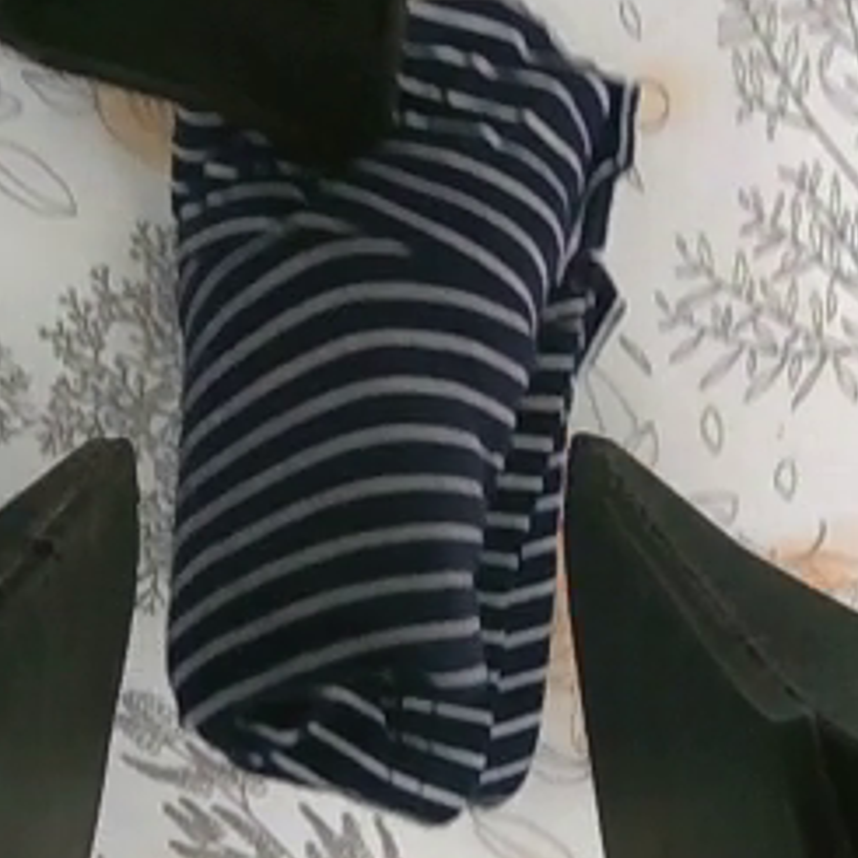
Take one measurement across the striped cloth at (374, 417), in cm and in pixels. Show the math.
Physical size ≈ 11.8 cm
Edges: (336, 790), (418, 0)
Size in the image = √((418 − 336)² + (790 − 0)²) = 794 px
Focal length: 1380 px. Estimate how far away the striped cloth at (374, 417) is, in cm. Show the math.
Distance = focal length × physical size / size in the image = 1380 × 11.8 / 794 = 20.5 cm
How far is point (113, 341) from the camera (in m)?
0.246
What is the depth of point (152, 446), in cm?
24.8
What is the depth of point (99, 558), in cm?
12.7
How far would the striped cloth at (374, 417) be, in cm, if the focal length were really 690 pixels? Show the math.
Distance = focal length × physical size / size in the image = 690 × 11.8 / 794 = 10.3 cm
